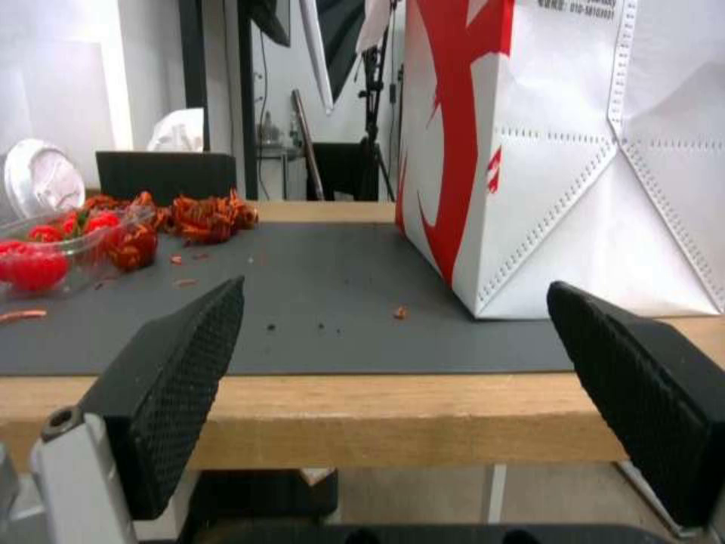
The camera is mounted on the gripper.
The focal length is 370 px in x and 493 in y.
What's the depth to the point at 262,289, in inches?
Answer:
Roughly 12.1 in.
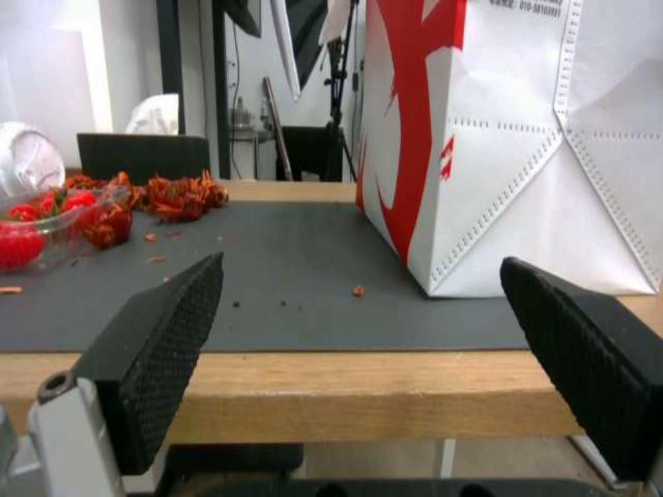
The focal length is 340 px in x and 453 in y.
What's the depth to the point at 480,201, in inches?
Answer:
Roughly 9.2 in.
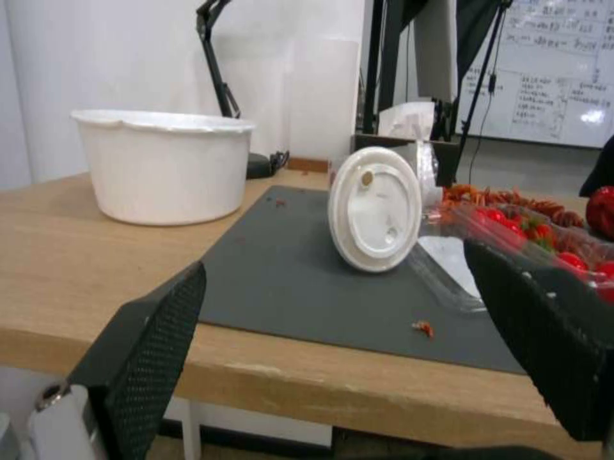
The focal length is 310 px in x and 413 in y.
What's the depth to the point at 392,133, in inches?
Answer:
Roughly 28.3 in.
